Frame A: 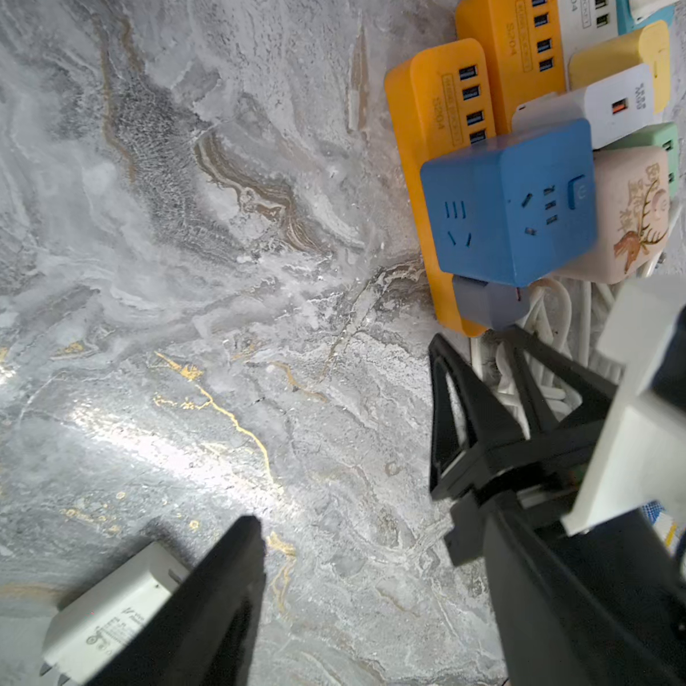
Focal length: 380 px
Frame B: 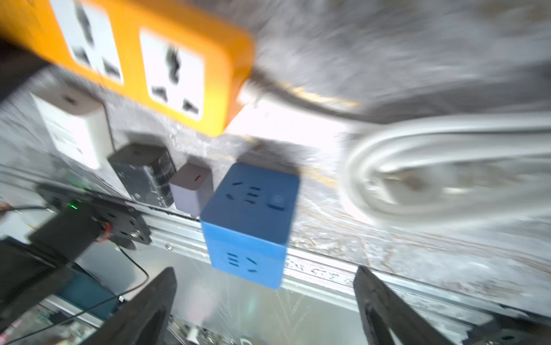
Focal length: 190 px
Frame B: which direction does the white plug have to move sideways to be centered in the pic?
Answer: right
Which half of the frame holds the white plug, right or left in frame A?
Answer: right
